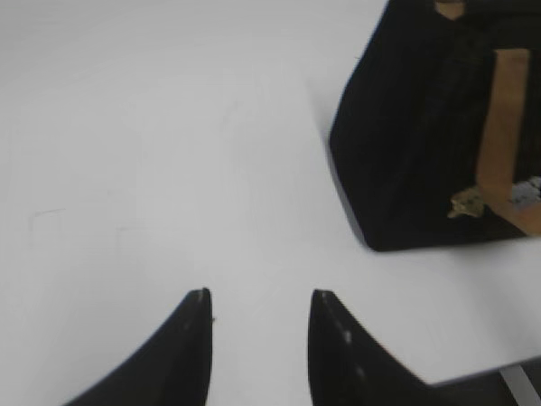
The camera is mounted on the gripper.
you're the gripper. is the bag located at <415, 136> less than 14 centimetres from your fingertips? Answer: nope
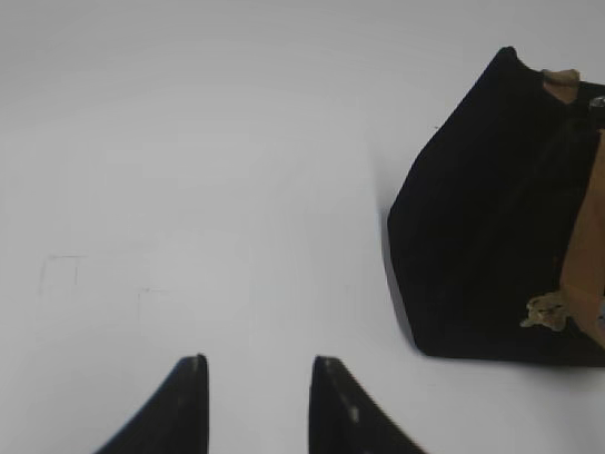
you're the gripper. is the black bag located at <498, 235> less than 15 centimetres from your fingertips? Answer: nope
